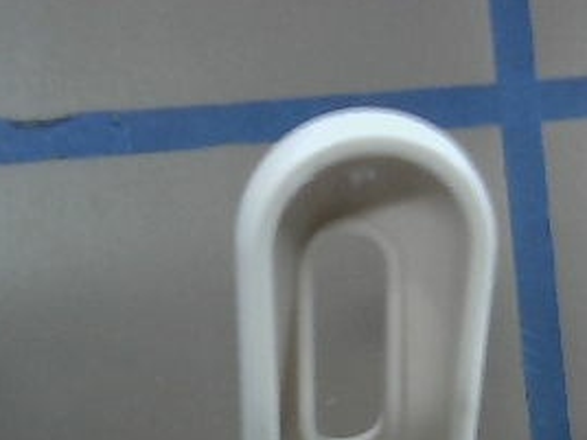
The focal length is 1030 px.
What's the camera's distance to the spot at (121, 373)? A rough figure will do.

23 cm

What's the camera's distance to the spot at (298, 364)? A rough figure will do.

15 cm

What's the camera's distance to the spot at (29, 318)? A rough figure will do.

23 cm

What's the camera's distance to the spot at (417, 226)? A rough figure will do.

15 cm

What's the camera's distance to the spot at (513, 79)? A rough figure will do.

25 cm

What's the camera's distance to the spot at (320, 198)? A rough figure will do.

14 cm

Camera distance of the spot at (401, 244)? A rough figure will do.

15 cm

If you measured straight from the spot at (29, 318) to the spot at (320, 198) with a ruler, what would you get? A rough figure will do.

11 cm

